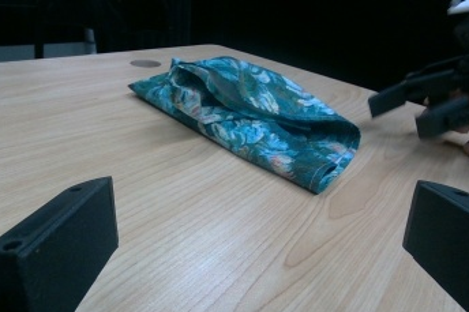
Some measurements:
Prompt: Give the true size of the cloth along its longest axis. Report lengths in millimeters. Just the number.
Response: 180

